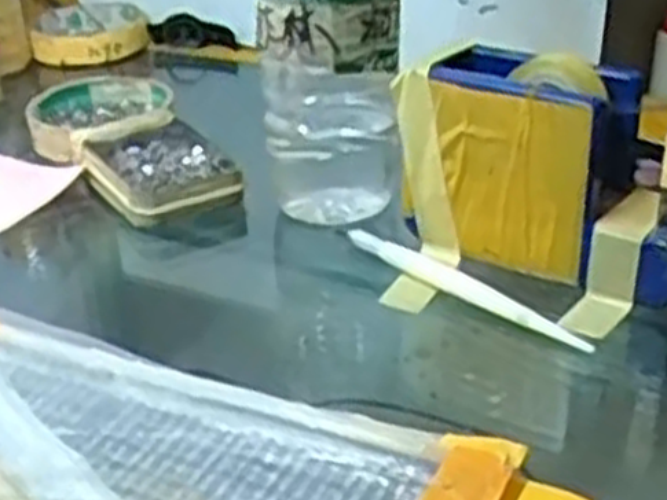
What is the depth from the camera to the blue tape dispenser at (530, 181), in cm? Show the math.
Opposite edges: (530, 58), (532, 278)
True size parallel to the image plane ≈ 9.4 cm
Size in pixels = √((532 − 530)² + (278 − 58)²) = 220 px
Focal length ≈ 1080 px
Depth = focal length × true size ÷ size in pixels = 1080 × 9.4 ÷ 220 = 46.1 cm
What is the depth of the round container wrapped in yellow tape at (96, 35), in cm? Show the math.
Opposite edges: (30, 41), (149, 32)
True size parallel to the image plane ≈ 8.7 cm
Size in pixels = √((149 − 30)² + (41 − 32)²) = 119 px
Depth = focal length × true size ÷ size in pixels = 1080 × 8.7 ÷ 119 = 79.0 cm
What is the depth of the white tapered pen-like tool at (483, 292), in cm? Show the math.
Opposite edges: (347, 235), (595, 348)
True size parallel to the image plane ≈ 11.3 cm
Size in pixels = √((595 − 347)² + (348 − 235)²) = 273 px
Depth = focal length × true size ÷ size in pixels = 1080 × 11.3 ÷ 273 = 44.7 cm
